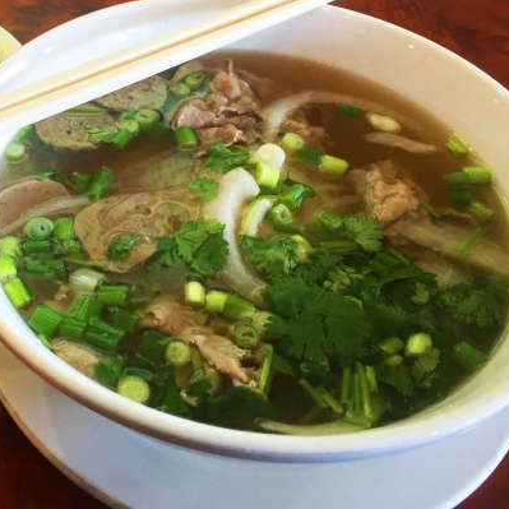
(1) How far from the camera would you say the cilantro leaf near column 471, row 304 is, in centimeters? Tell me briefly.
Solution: 29.9 cm from the camera.
